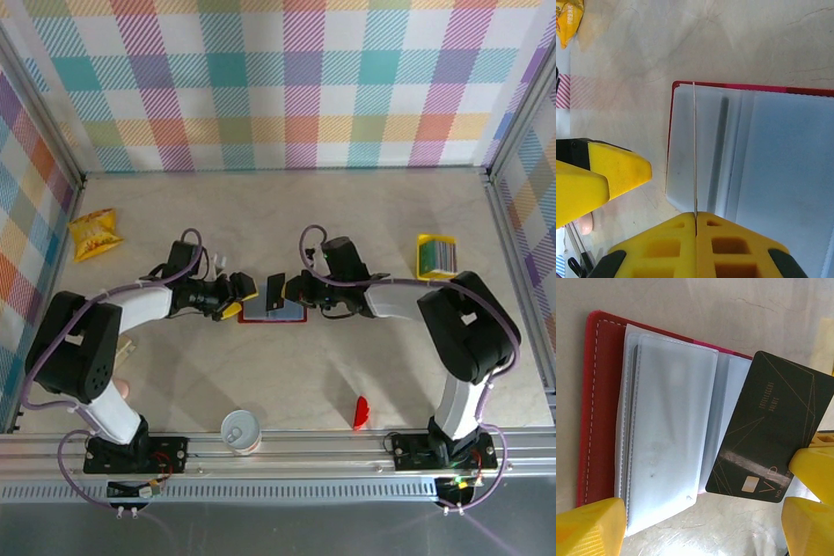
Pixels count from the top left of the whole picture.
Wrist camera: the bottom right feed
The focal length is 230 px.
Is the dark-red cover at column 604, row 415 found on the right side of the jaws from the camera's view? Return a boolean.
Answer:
False
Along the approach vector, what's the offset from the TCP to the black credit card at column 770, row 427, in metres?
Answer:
0.048
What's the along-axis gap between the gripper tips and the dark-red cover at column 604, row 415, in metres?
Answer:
0.021
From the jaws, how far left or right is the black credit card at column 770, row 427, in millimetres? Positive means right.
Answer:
+38
